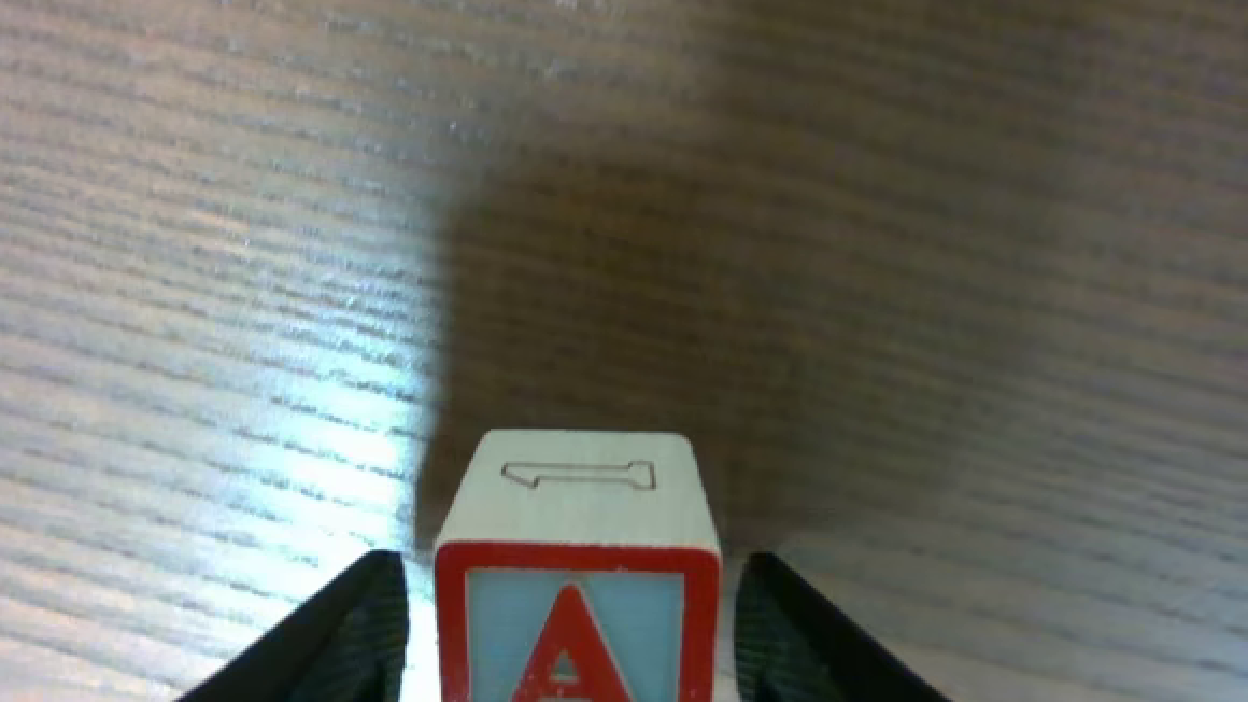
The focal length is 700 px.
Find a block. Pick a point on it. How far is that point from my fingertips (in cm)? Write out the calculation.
Where the fingertips would meet: pixel (558, 590), depth ≈ 9.5 cm
Block: pixel (575, 545), depth ≈ 7.0 cm
Forward = object depth - fingertip depth = 7.0 - 9.5 = -2.5 cm
Right of the fingertips ≈ 0.2 cm
Down from the fingertips ≈ -1.3 cm
Total distance = √(forward² + right² + down²) = √((-2.5)² + 0.2² + (-1.3)²) = 2.8 cm
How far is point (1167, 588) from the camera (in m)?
0.100
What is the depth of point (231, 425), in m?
0.102
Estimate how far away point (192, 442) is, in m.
0.103
